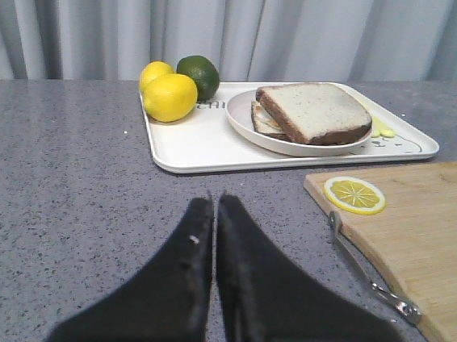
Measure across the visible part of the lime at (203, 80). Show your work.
Actual span ≈ 7.2 cm
Opposite edges: (186, 57), (214, 94)
Span in the image = √((214 − 186)² + (94 − 57)²) = 46 px
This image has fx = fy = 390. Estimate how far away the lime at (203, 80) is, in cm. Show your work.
Depth = focal length × actual span / span in the image = 390 × 7.2 / 46 = 61.0 cm
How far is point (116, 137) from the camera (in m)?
0.49
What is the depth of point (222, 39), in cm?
71.4
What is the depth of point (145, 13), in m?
0.66
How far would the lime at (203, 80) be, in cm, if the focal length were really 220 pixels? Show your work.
Depth = focal length × actual span / span in the image = 220 × 7.2 / 46 = 34.4 cm
